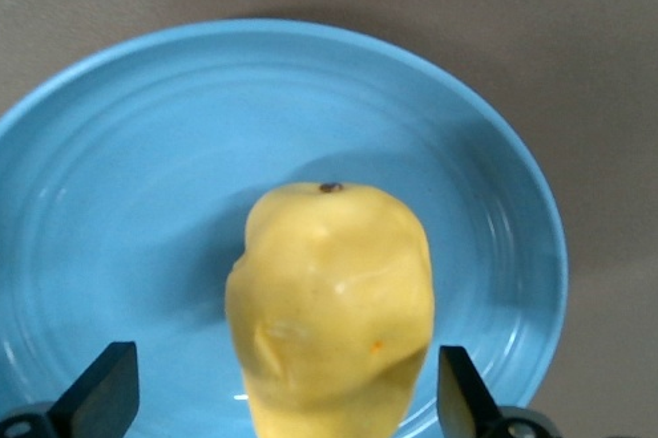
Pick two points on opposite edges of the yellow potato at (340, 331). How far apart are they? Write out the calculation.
Actual size ≈ 5.6 cm
Opposite edges: (231, 331), (432, 331)
Apparent size = 432 - 231 = 201 px
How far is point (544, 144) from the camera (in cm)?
17.5
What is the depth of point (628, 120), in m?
0.17
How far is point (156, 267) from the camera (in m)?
0.17
